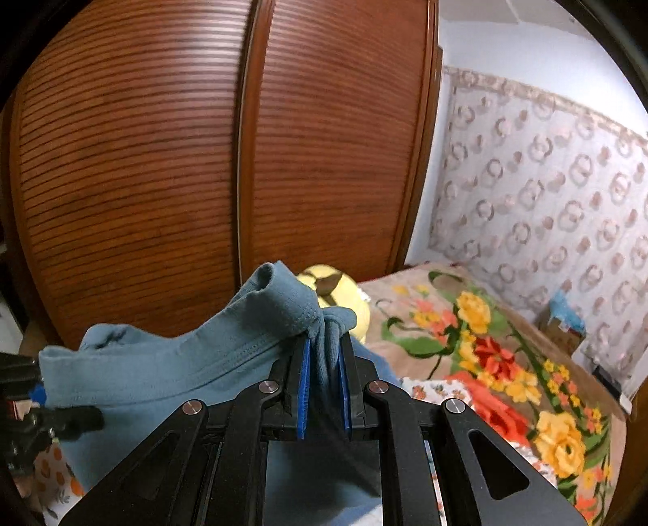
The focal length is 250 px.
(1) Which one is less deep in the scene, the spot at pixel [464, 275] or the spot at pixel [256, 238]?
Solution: the spot at pixel [256, 238]
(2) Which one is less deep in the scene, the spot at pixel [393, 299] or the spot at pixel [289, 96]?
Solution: the spot at pixel [289, 96]
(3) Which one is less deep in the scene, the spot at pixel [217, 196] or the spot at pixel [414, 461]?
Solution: the spot at pixel [414, 461]
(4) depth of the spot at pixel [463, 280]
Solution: 1.037 m
